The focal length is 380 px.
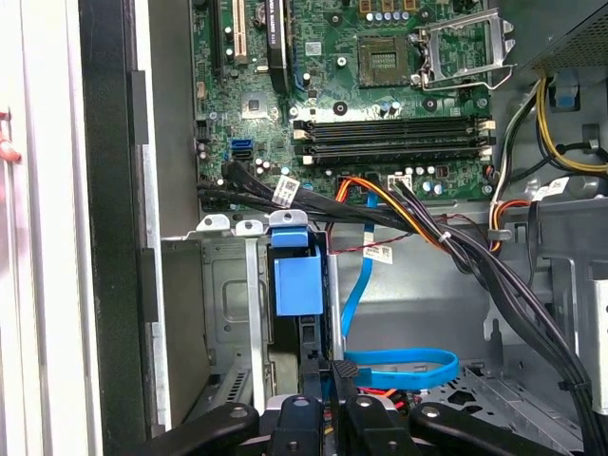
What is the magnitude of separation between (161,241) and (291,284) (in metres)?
0.06

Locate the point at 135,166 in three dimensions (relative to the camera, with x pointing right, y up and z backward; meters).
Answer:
(-0.070, 0.028, -0.159)

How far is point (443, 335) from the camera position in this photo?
0.33m

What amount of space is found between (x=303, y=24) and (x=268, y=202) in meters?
0.17

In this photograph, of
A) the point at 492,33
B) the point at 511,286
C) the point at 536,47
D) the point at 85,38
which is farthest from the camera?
the point at 492,33

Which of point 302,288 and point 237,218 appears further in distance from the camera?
point 237,218

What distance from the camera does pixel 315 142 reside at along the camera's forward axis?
302mm

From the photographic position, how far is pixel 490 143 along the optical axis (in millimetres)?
294

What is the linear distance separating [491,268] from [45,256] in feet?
1.18

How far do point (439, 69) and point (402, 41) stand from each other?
0.04 metres

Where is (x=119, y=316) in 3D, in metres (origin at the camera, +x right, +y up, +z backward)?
(-0.075, -0.035, -0.155)

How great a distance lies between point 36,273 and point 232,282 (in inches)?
6.95

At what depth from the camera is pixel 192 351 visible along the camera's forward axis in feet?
0.88

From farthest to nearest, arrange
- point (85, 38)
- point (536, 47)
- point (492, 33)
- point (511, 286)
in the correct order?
point (492, 33)
point (536, 47)
point (511, 286)
point (85, 38)

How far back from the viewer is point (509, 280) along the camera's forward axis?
9.19 inches

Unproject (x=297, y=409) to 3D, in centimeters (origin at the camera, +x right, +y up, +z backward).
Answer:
(-0.1, -5.2, -11.0)

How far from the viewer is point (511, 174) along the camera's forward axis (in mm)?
320

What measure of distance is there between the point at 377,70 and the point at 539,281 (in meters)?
0.20

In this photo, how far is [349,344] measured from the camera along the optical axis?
0.33m

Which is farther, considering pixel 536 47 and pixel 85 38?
pixel 536 47

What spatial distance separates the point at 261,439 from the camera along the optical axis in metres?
0.10

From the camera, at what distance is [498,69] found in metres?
0.29
